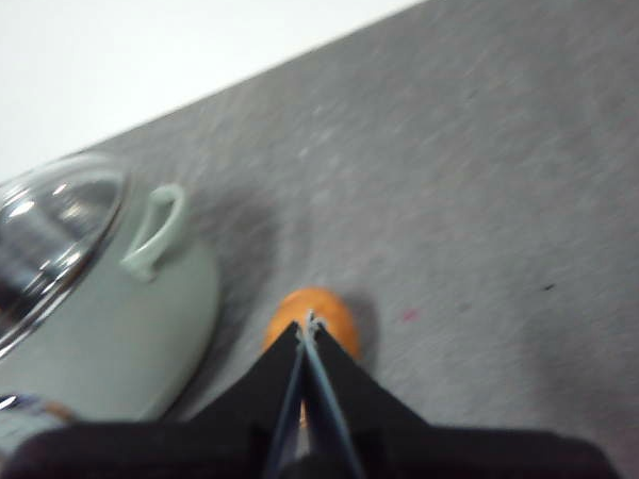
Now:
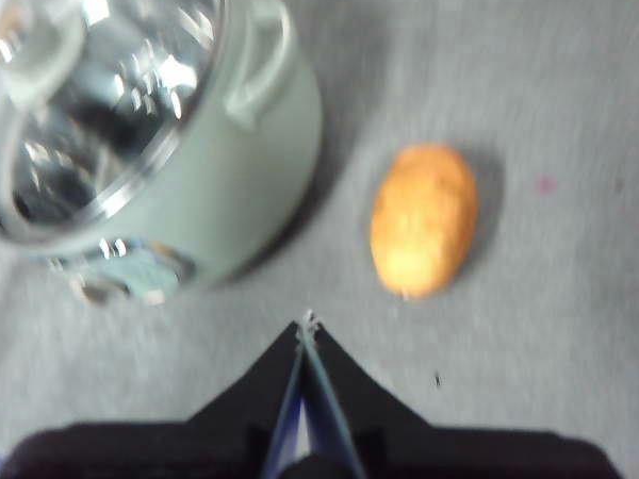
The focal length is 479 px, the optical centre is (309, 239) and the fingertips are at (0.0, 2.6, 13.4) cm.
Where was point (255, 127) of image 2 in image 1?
[149, 275]
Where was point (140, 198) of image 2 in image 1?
[19, 347]
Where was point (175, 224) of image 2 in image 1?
[57, 376]
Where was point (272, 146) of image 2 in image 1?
[169, 299]
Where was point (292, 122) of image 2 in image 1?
[189, 281]
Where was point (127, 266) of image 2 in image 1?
out of view
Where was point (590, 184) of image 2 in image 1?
[442, 309]
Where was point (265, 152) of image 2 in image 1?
[162, 304]
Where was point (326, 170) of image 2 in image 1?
[224, 335]
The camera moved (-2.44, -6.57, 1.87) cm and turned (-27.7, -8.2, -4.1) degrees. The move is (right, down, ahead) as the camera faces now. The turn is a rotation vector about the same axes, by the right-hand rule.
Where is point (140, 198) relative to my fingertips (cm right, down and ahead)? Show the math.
Match in image 1: (19, 347)
Lens distortion: small
Corrected for the turn = (19, 347) rotated by (27.7, 8.2, 4.1) degrees = (104, 93)
Shift in y = 93 − 198 = -105 px
Pixels from centre = 93 − 239 = -146 px
Depth = (focal length × move down − pixels from centre × move ahead) ÷ shift = (479 × (-6.57) − (-146) × 1.87) ÷ (-105) = (-3147.03 − (-273.02)) ÷ (-105) = -2874.01 ÷ (-105) = 27.4 cm
Right of the camera = (x − centre x) × depth ÷ focal length = (140 − 309) × 27.4 ÷ 479 = -9.7 cm
Down from the camera = (y − centre y) × depth ÷ focal length = (198 − 239) × 27.4 ÷ 479 = -2.3 cm
From the fingertips = (right, down, depth) − fingertips = (-9.7, -2.3, 27.4) − (0.0, 2.6, 13.4) = (-9.7, -4.9, 14.0) cm
Between the fingers? no
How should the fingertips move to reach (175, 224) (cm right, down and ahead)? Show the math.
Match in image 1: (57, 376)
Lens distortion: small
Corrected for the turn = (57, 376) rotated by (27.7, 8.2, 4.1) degrees = (141, 123)
Shift in y = 123 − 224 = -101 px
Pixels from centre = 123 − 239 = -116 px
Depth = (focal length × move down − pixels from centre × move ahead) ÷ shift = (479 × (-6.57) − (-116) × 1.87) ÷ (-101) = (-3147.03 − (-216.92)) ÷ (-101) = -2930.11 ÷ (-101) = 29.0 cm
Right of the camera = (x − centre x) × depth ÷ focal length = (175 − 309) × 29.0 ÷ 479 = -8.1 cm
Down from the camera = (y − centre y) × depth ÷ focal length = (224 − 239) × 29.0 ÷ 479 = -0.9 cm
From the fingertips = (right, down, depth) − fingertips = (-8.1, -0.9, 29.0) − (0.0, 2.6, 13.4) = (-8.1, -3.5, 15.6) cm
Between the fingers? no
